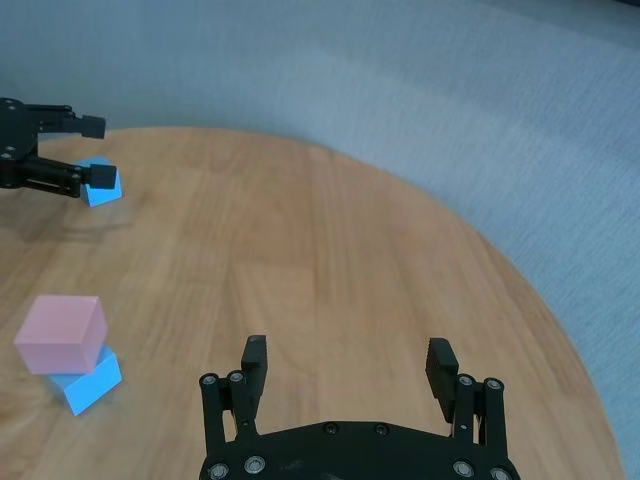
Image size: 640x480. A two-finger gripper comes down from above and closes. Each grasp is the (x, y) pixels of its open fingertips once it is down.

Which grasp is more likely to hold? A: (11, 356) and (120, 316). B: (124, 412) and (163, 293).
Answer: A

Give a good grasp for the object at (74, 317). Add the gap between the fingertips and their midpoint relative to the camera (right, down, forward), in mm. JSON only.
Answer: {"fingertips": [[4, 385], [132, 335]], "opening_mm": 63, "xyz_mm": [-137, 65, 218]}

